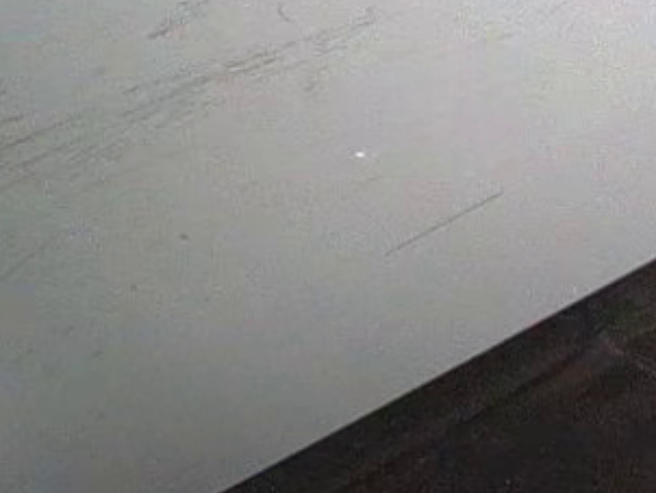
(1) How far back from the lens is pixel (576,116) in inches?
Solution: 30.5 inches
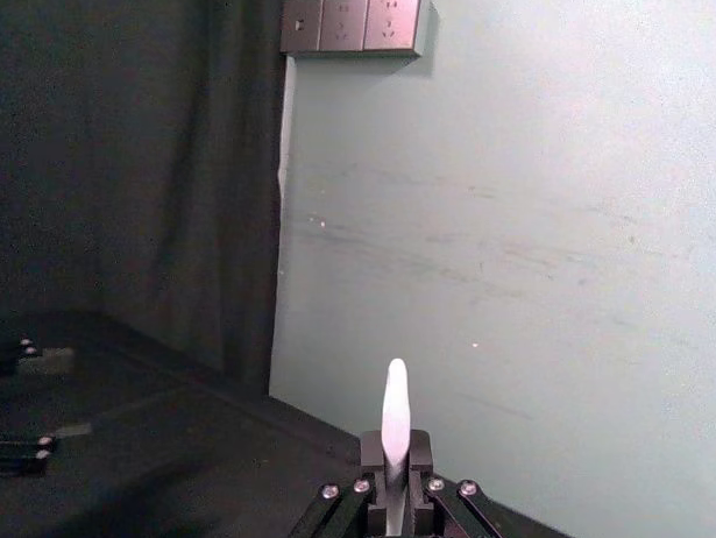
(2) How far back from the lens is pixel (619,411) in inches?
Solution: 25.5 inches
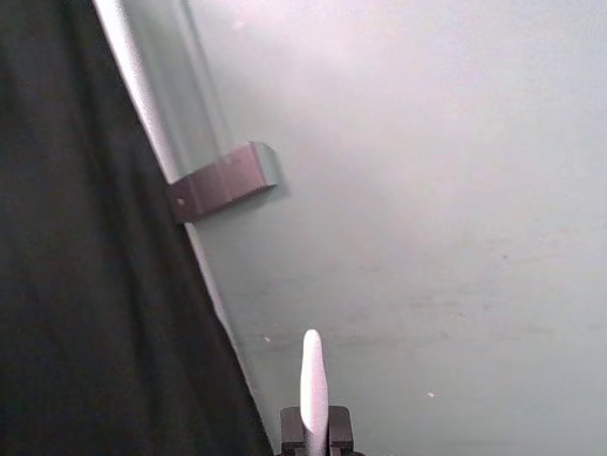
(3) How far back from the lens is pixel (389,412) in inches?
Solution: 33.5 inches
